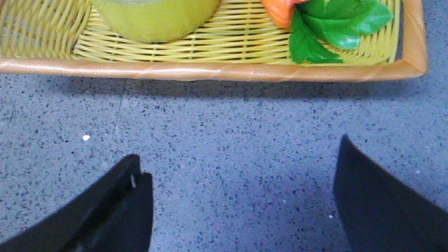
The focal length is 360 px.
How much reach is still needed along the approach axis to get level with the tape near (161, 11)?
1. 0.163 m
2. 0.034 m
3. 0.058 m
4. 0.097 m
1
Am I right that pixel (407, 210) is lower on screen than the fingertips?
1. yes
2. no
1
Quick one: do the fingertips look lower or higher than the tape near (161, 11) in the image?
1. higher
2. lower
2
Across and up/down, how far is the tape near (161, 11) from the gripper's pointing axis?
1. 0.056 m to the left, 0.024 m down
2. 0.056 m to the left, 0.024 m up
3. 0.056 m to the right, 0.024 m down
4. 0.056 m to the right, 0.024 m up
2
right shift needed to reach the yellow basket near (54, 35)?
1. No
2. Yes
1
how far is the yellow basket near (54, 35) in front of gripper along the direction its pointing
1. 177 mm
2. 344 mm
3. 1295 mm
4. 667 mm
1
